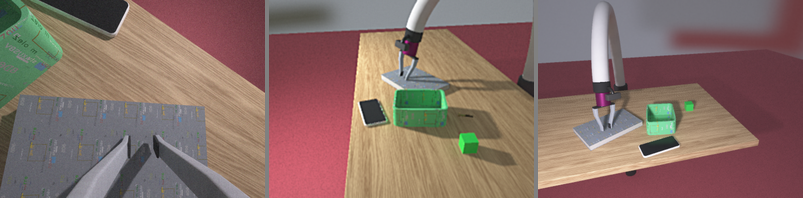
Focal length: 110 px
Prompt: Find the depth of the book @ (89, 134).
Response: 13.2 cm

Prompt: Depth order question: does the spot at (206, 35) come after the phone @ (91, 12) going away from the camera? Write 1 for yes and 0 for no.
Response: 1

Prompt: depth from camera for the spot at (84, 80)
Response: 16.1 cm

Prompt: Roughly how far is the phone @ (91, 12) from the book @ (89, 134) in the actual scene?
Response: 18.8 cm

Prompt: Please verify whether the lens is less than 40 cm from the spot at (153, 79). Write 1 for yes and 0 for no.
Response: 1

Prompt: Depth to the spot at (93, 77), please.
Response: 16.4 cm

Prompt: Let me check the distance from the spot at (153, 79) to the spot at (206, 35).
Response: 145.0 cm

